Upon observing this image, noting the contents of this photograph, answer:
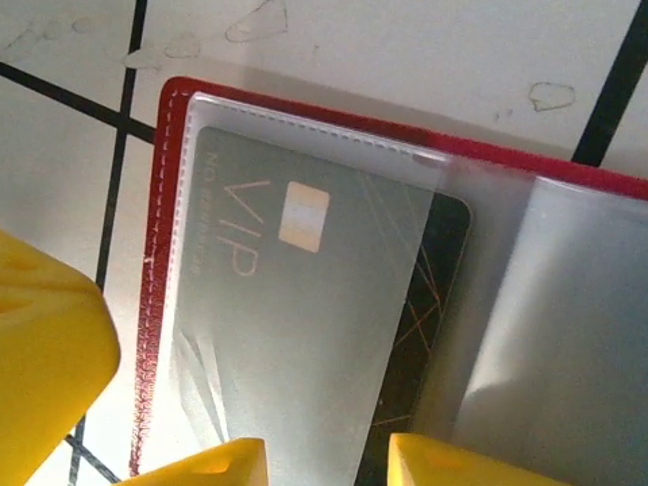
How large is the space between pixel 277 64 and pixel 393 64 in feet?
0.08

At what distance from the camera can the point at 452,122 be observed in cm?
8.7

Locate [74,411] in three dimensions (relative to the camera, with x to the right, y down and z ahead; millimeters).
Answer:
(-38, 26, 80)

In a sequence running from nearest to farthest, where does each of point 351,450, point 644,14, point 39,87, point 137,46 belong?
point 644,14 < point 351,450 < point 137,46 < point 39,87

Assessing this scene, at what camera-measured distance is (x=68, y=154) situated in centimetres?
14.2

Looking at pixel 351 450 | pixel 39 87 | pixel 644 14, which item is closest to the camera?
pixel 644 14

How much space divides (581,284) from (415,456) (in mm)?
34

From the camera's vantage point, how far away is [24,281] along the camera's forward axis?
0.08 meters

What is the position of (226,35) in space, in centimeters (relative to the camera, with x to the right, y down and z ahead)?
(-2.0, -4.2, 10.9)

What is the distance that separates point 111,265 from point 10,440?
2.83 inches

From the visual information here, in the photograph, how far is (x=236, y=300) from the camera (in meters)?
0.11

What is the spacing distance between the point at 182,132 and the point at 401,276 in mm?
58

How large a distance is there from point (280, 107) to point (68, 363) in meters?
0.06

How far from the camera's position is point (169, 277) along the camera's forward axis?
12.0cm

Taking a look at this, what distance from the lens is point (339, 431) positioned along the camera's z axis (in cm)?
9.6

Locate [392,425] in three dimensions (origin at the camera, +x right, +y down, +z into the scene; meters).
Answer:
(0.012, 0.031, 0.090)

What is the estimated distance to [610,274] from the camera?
7.0 centimetres

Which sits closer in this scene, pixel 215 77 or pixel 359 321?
pixel 359 321

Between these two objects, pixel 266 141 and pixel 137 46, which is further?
pixel 137 46

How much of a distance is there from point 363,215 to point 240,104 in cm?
3.6

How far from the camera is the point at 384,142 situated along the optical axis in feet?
0.28

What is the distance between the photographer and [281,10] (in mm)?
102
